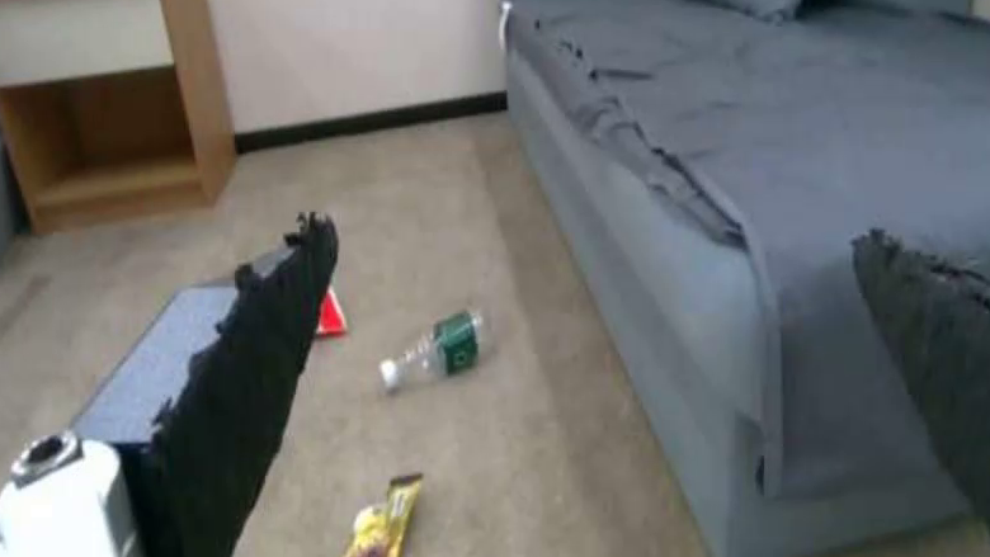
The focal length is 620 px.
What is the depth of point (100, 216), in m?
1.488
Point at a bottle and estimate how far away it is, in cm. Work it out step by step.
Location: (452, 348)
Endpoints: (379, 369), (486, 333)
Apparent size = √((486 - 379)² + (369 - 333)²) = 113 px
Physical size ≈ 16.9 cm
Distance from the camera = focal length · physical size / apparent size = 620 · 16.9 / 113 = 92.7 cm
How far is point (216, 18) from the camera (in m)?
1.718
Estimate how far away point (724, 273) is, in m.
0.554
